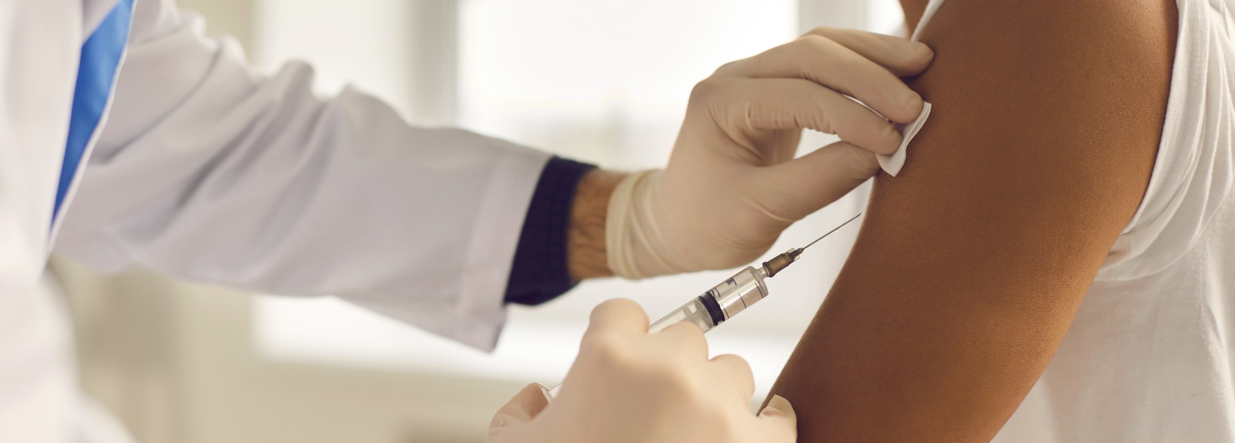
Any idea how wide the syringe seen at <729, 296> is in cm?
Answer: Probably around 1.2 cm.
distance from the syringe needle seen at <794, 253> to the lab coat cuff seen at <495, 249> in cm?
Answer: Approximately 19.8 cm.
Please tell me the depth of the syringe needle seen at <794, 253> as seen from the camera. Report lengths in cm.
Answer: It's about 32.6 cm away.
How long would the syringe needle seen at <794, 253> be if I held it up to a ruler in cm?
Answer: That's around 4.1 cm.
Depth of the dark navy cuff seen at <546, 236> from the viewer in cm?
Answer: Roughly 47.7 cm from the viewpoint.
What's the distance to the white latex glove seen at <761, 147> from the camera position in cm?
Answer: Depth: 41.1 cm.
